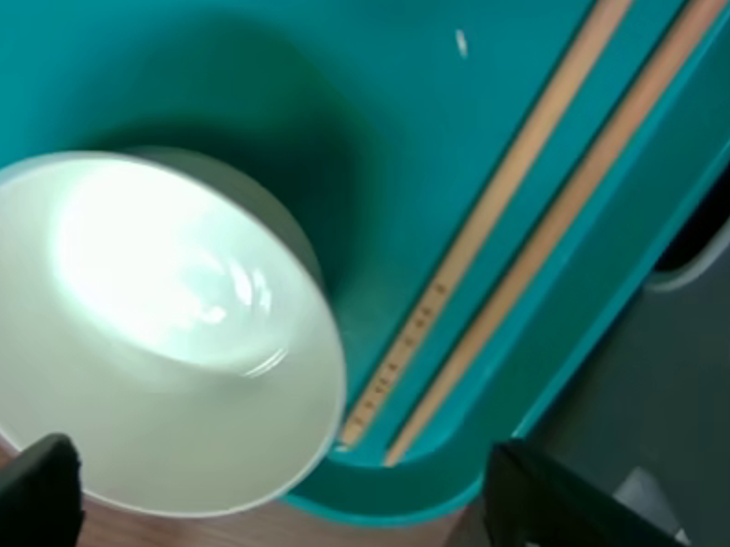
> When the small white bowl at <134, 327> is moved to the teal tray at <244, 43>, does it go right or left in the photo?
A. right B. left
A. right
> Say whether the teal tray at <244, 43> appears up or down from the small white bowl at <134, 327> in the image.
A. up B. down
A. up
